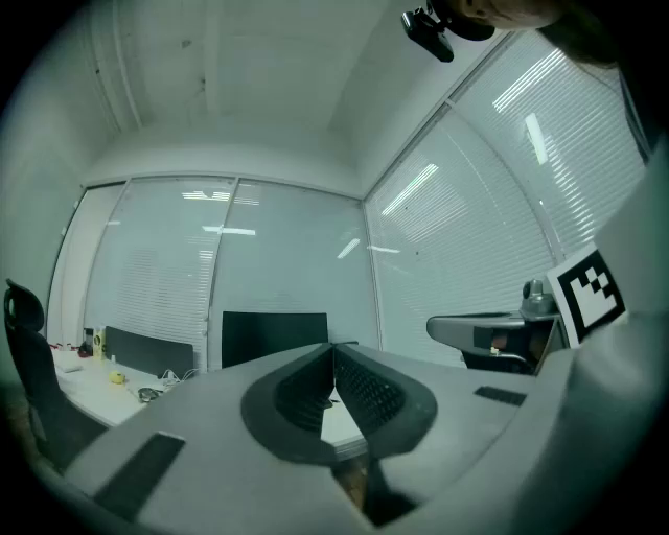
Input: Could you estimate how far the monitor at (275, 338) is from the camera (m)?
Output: 0.79
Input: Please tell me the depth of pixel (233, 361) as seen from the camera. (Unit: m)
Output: 0.64
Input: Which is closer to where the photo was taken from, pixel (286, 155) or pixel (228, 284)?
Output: pixel (228, 284)
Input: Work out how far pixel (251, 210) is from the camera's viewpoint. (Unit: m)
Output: 1.15
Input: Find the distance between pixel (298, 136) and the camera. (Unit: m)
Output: 1.59
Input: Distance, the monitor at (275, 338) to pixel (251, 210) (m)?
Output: 0.98
